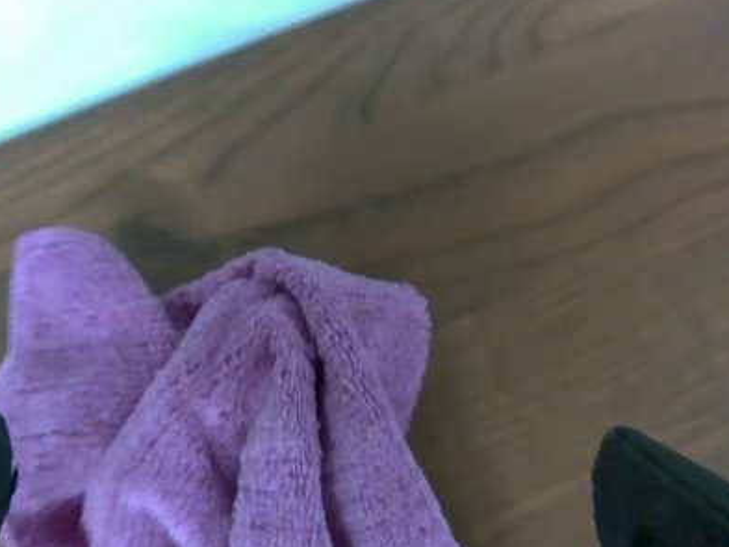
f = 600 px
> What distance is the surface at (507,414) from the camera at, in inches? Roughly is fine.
approximately 9 in
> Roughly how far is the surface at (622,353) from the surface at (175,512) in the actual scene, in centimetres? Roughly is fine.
approximately 17 cm
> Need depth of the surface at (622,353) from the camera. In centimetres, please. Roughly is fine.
approximately 24 cm
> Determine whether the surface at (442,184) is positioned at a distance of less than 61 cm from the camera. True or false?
true
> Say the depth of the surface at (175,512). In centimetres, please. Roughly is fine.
approximately 16 cm
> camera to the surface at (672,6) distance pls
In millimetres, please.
approximately 285 mm
